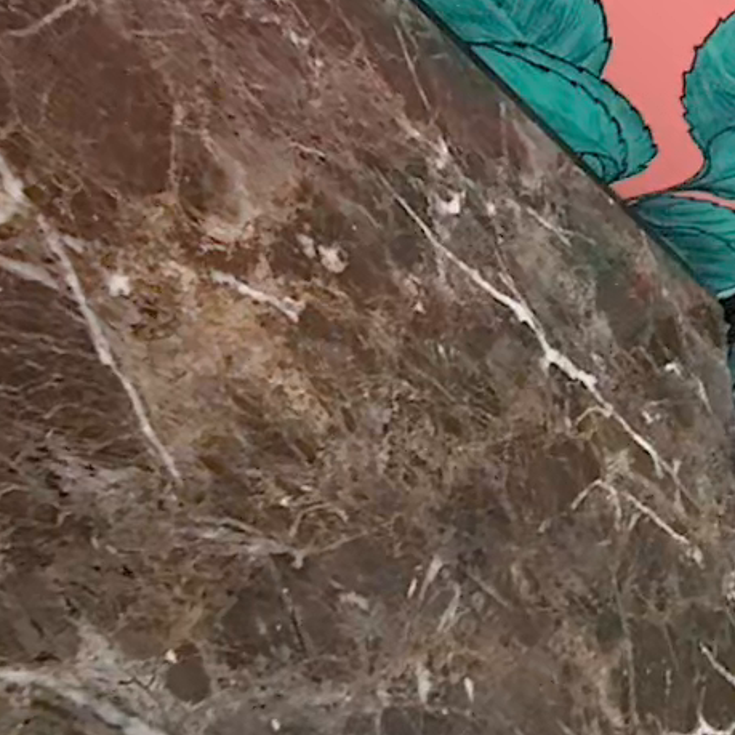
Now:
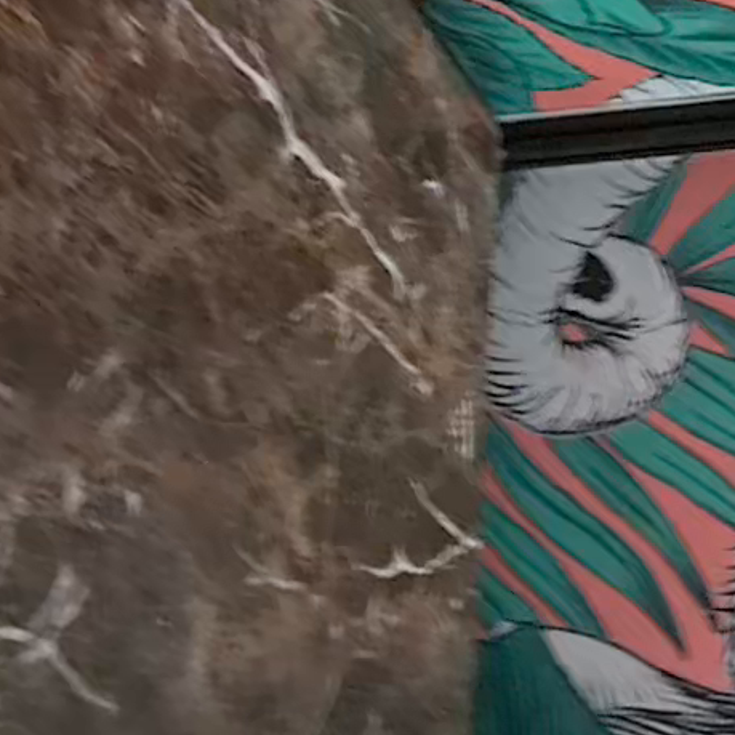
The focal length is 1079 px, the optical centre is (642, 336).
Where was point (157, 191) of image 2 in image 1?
[450, 414]
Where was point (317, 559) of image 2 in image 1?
[629, 729]
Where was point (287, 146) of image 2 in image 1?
[544, 356]
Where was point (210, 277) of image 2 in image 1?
[501, 481]
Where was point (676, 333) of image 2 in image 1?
out of view
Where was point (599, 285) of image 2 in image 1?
out of view
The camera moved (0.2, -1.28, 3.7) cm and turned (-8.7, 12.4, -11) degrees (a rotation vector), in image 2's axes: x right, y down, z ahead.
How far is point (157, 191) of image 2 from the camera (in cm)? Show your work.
Match in image 1: (450, 414)
Lens distortion: small, but non-square pixels can throw off triangulation
Depth by eye ~ 42.5 cm
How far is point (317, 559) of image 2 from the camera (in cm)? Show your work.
Match in image 1: (629, 729)
Lens distortion: small, but non-square pixels can throw off triangulation
Depth by eye ~ 53.1 cm
